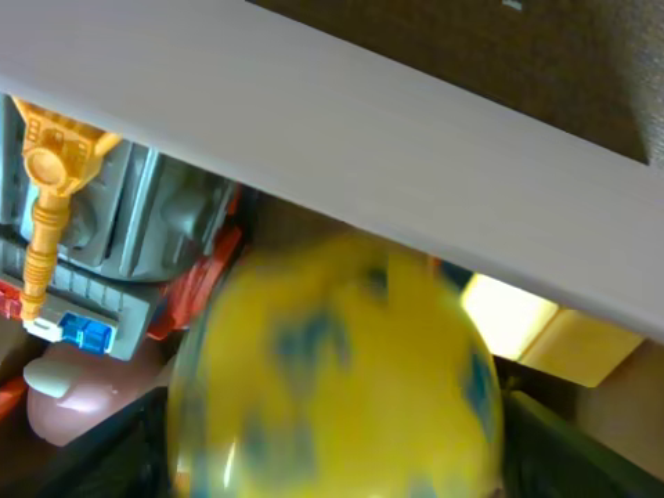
Between the point at x=623, y=386 and the point at x=293, y=363, the one closer to the camera is the point at x=293, y=363.
Between the point at x=504, y=464 and the point at x=198, y=306, the one lying at greater depth is the point at x=198, y=306.
A string stretched from the point at x=623, y=386 to the point at x=504, y=464 would measure 54 millimeters.
From the lens, the point at x=253, y=381 is about 77 millimeters away.
Taking depth into account, the point at x=140, y=428 and the point at x=143, y=383 are 99 millimeters apart.
